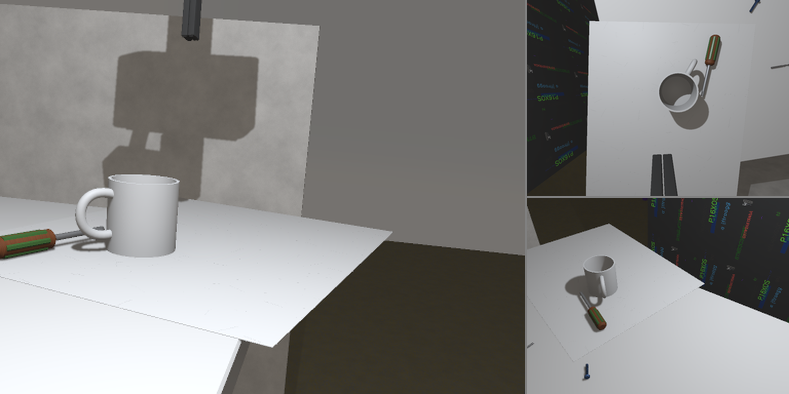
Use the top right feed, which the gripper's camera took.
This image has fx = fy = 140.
how much to move the arm left or right and up or down so it lines up with the screwdriver at (710, 57)
Measure in meters. Count right and up as positive.
[0.108, 0.081]
How far must the jaws travel forward to reach the level of the bolt, in meters?
0.244
For the drill bit at (779, 66), give the up-or-down offset from the gripper's boresight in the wrist image. Measure in meters. Positive means up.
0.062
Does the ray from the fingers go within 0.02 m of the mug? Reply YES or NO.
NO
Operator question: is the drill bit at (779, 66) on the right of the gripper? Reply YES or NO.
YES
How far to the left or right of where the gripper is pointing is the bolt, in meters? Count right as positive.
0.198
In the wrist-mounted camera's frame, is an up or a down shift needed to point at the bolt?
up
